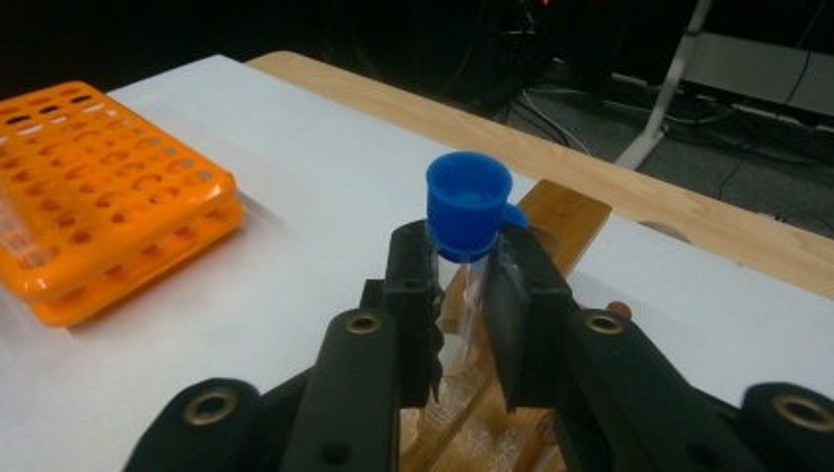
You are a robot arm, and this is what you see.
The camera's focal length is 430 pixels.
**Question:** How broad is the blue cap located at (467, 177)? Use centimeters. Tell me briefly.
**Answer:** The real width of the blue cap located at (467, 177) is roughly 1.5 cm.

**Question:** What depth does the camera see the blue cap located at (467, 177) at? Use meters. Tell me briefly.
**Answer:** The camera sees the blue cap located at (467, 177) at a depth of 0.075 m.

